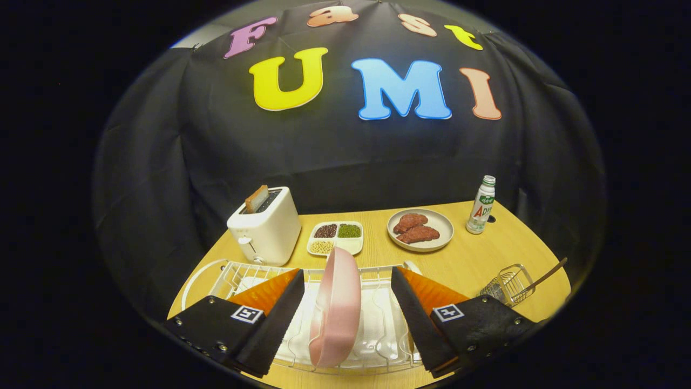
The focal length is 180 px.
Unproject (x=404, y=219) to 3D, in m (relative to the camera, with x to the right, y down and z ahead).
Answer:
(0.169, 0.066, 0.545)

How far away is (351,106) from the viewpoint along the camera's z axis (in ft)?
1.747

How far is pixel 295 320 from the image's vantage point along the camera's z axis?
0.256m

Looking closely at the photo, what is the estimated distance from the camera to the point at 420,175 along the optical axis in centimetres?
64.8

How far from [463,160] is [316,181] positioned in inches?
23.93

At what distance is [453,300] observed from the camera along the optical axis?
7.8 centimetres

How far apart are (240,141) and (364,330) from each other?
2.506ft

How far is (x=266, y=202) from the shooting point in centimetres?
41.9

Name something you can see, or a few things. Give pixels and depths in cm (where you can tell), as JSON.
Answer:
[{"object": "pink plate", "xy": [337, 305]}, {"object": "white wire dish rack", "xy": [237, 273]}, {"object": "small bottle", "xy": [481, 205], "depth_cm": 40.4}, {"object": "wooden table", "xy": [474, 259], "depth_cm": 35.7}, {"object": "small wire basket", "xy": [507, 284]}, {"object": "white toaster", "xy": [265, 226], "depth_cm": 34.2}]

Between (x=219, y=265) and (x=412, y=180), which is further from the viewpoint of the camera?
(x=412, y=180)

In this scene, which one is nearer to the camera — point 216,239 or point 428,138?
point 428,138

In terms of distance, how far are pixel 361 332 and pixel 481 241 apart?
442mm

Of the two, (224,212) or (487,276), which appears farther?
(224,212)

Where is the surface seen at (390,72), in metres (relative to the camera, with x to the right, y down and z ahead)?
(0.142, -0.541, 0.464)

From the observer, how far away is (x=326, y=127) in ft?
1.849

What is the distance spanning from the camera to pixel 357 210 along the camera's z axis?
0.712 meters

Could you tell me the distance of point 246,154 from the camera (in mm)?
575

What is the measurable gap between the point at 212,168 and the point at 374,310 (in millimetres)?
819
